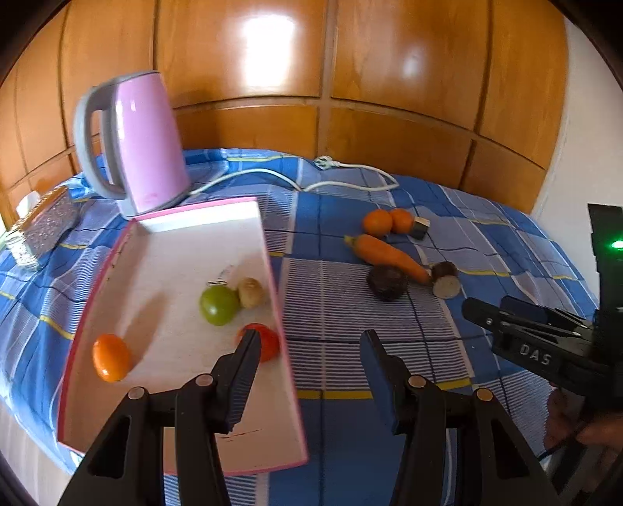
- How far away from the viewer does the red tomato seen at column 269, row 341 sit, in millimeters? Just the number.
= 158
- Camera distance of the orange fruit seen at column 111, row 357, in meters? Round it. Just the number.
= 0.12
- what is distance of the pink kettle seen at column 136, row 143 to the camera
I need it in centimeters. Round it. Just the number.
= 24
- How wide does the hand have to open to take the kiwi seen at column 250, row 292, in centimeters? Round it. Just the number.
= 2
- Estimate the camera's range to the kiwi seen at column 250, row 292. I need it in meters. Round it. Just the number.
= 0.19
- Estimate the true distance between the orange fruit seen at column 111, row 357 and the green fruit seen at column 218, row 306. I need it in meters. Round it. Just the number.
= 0.10
